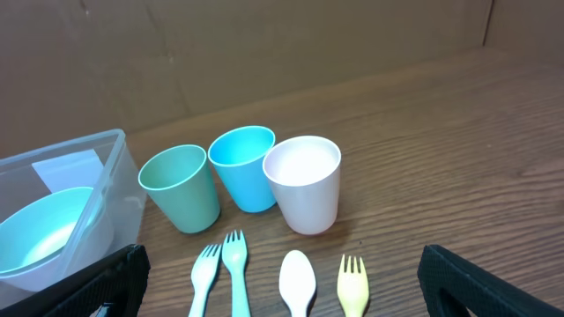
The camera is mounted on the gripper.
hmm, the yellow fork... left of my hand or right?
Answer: Right.
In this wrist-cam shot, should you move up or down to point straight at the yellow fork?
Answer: Down.
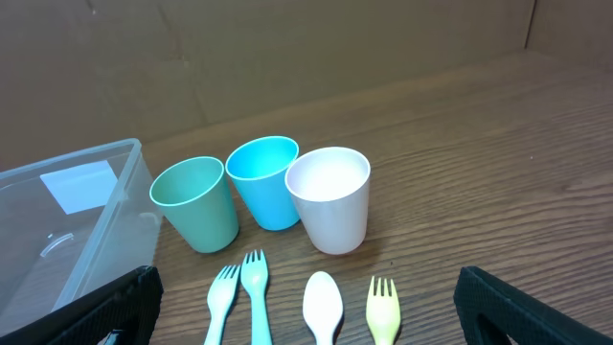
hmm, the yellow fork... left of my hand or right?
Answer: Right.
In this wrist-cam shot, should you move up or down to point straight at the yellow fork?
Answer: Down.
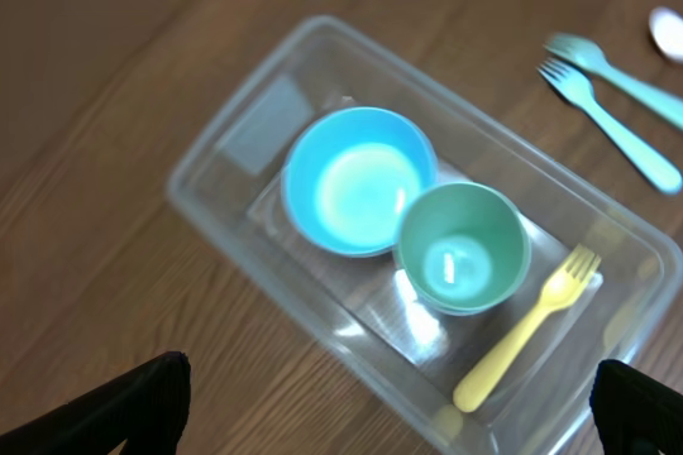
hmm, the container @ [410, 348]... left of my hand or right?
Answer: Right.
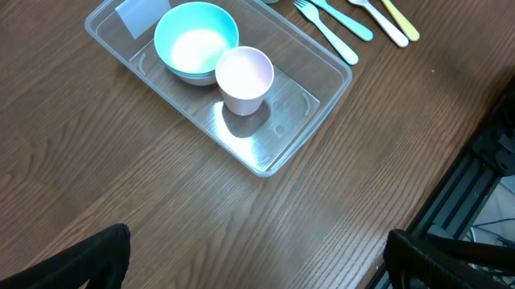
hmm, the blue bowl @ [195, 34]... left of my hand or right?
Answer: Left.
